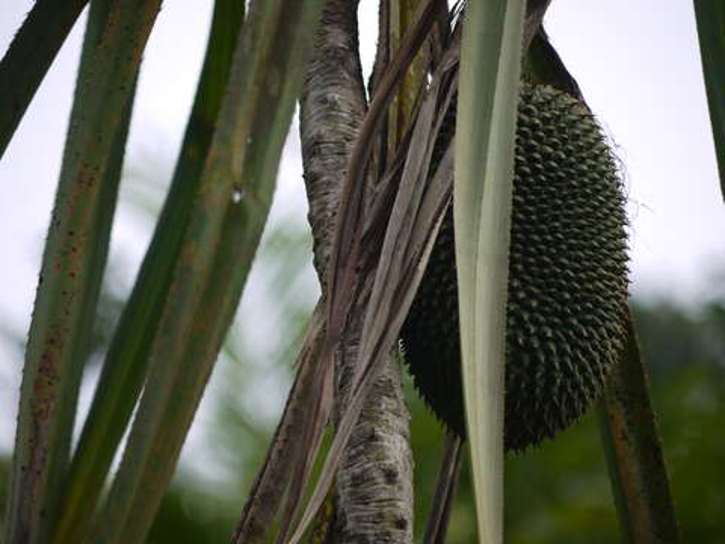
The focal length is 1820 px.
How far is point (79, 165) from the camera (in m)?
0.82
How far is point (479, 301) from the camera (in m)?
0.75
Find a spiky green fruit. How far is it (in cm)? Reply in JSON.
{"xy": [538, 278], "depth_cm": 100.4}
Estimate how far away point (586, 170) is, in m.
1.05
